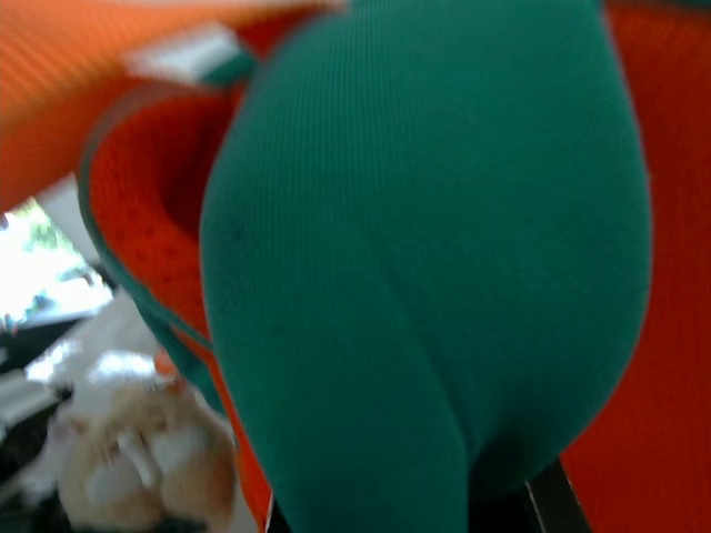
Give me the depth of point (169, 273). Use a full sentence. Point (169, 273) has a depth from the camera of 0.069 m.
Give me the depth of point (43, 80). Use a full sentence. Point (43, 80) has a depth from the camera of 0.071 m.
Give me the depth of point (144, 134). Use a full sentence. Point (144, 134) has a depth from the camera of 0.071 m.
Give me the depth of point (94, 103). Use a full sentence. Point (94, 103) has a depth from the camera of 0.074 m.
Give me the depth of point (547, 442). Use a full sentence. Point (547, 442) has a depth from the camera of 0.060 m.
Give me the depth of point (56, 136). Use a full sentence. Point (56, 136) has a depth from the camera of 0.075 m.
